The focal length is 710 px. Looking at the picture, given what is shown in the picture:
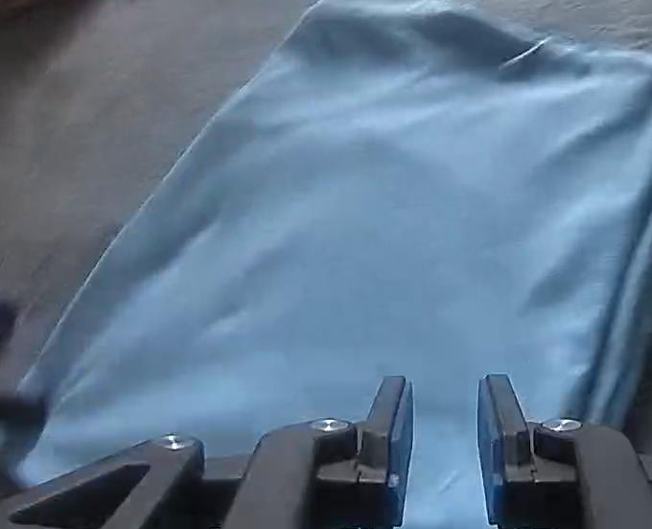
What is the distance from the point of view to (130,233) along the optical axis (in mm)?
350

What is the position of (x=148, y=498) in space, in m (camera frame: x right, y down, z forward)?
(-0.021, 0.027, 0.078)

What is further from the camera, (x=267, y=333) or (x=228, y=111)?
(x=228, y=111)

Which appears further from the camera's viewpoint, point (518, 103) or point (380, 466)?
point (518, 103)

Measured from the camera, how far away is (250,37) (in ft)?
1.485

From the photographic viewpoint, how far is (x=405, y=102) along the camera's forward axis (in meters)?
0.337

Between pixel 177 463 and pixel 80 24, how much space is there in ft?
1.963

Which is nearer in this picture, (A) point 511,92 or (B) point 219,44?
(A) point 511,92

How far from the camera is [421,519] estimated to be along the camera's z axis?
8.14 inches

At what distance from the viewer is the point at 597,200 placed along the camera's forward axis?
250 millimetres

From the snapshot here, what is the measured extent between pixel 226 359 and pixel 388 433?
0.179 metres

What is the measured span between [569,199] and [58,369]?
235mm

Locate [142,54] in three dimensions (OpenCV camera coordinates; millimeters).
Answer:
(-138, -151, 500)

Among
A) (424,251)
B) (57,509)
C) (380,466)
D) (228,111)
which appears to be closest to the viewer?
(57,509)

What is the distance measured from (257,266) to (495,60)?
0.150 metres

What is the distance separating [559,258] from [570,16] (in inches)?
6.90

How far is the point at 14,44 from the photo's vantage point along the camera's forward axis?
63.6cm

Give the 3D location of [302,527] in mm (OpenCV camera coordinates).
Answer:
(-3, 29, 75)

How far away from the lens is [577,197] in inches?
10.14

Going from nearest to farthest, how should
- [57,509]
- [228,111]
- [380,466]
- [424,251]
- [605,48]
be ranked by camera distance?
[57,509] → [380,466] → [424,251] → [605,48] → [228,111]

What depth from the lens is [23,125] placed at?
50.8 cm

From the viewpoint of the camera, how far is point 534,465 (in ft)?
0.319

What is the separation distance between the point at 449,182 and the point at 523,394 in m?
0.106
